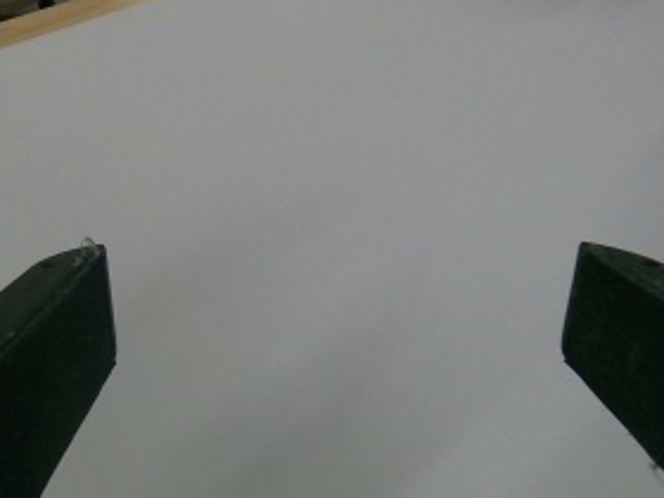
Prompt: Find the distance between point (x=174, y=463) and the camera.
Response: Approximately 15.5 centimeters

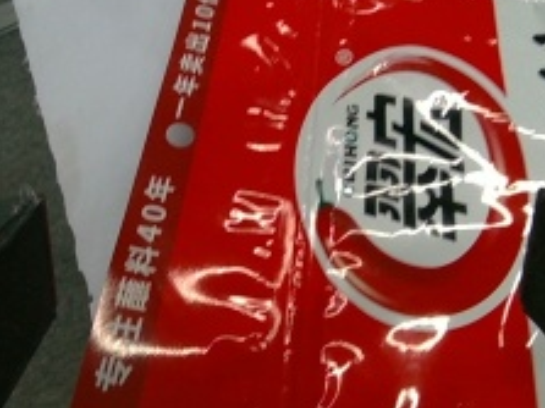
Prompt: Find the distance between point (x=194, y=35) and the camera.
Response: Approximately 16.9 centimeters

